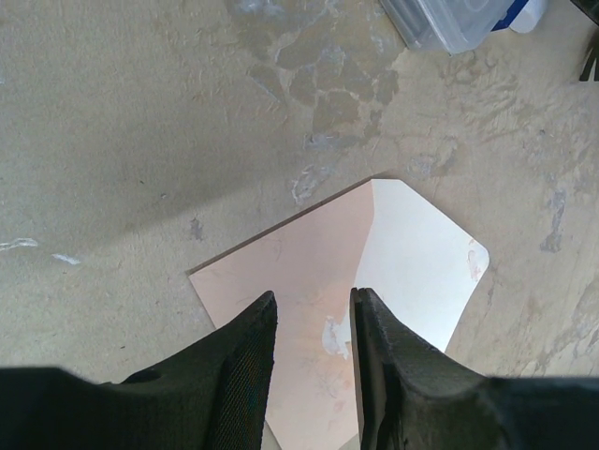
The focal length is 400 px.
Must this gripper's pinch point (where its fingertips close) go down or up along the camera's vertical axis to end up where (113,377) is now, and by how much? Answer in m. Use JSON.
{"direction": "down", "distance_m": 0.045}

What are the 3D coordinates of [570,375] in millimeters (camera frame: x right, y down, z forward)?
(294, 163, 404)

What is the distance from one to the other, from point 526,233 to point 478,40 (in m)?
0.184

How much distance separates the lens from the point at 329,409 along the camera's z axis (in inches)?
10.16

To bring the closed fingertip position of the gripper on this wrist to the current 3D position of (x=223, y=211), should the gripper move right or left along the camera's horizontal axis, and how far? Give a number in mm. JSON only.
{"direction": "left", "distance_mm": 44}

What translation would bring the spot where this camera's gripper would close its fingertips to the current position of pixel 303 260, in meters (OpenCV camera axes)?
(-0.005, -0.006, 0.077)

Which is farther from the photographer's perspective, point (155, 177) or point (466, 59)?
point (466, 59)

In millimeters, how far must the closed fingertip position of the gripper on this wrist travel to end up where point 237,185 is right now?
78

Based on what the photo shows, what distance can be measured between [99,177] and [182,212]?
0.036 metres

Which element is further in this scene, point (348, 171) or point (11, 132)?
point (348, 171)

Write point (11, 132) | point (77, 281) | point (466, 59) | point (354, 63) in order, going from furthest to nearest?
point (466, 59) → point (354, 63) → point (77, 281) → point (11, 132)

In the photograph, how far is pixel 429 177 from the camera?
253mm

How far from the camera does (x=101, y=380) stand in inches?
7.62

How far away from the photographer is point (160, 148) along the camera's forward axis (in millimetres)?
182

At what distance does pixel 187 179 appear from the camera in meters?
0.190

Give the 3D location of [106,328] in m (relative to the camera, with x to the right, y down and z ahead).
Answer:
(-0.086, 0.047, 0.189)

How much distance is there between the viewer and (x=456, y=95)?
247 mm

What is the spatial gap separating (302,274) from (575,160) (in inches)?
10.43

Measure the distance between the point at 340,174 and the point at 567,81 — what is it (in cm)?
21.6

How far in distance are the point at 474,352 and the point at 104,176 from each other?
0.292 m

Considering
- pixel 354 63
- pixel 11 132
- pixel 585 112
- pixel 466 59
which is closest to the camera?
pixel 11 132

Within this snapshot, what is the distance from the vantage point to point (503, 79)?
262 millimetres

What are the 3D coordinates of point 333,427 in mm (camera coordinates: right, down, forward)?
(23, 133, 263)

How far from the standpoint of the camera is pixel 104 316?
188mm

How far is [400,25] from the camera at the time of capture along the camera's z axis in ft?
0.699

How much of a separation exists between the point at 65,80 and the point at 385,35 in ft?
0.505
